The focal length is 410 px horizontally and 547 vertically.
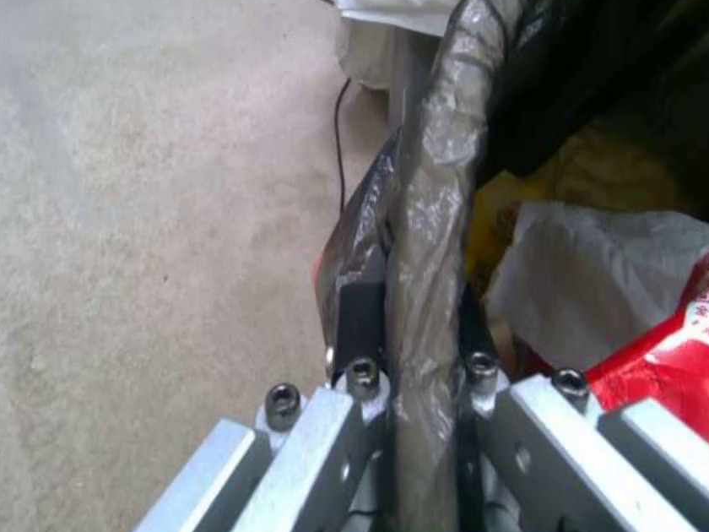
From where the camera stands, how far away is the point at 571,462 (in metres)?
0.073

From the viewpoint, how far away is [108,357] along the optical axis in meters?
0.498

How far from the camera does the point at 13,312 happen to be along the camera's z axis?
0.516 m

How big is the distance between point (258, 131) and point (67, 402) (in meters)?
0.466

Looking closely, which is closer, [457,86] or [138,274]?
[457,86]

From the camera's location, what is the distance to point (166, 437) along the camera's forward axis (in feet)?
1.480

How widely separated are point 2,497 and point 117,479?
0.329ft

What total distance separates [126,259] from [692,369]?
62.4cm

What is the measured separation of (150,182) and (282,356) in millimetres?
345

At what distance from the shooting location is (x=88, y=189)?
0.657m

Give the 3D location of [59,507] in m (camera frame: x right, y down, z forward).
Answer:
(-0.285, 0.175, 0.403)

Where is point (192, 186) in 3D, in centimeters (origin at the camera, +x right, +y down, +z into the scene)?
(-26.8, -9.9, 68.0)

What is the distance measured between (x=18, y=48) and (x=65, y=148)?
370mm

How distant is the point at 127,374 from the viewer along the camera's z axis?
0.488 metres

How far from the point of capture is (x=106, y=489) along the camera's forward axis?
1.367ft

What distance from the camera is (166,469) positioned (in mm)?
432

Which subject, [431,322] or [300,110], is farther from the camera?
[300,110]

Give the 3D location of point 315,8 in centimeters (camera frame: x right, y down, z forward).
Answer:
(-11.2, -55.1, 116.2)

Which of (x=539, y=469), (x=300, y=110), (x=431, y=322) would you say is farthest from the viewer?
(x=300, y=110)

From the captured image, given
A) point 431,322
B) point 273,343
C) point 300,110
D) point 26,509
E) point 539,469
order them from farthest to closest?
1. point 300,110
2. point 273,343
3. point 26,509
4. point 431,322
5. point 539,469

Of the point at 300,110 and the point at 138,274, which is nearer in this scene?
the point at 138,274

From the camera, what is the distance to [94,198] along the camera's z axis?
0.645 m

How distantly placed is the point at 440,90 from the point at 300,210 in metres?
0.567
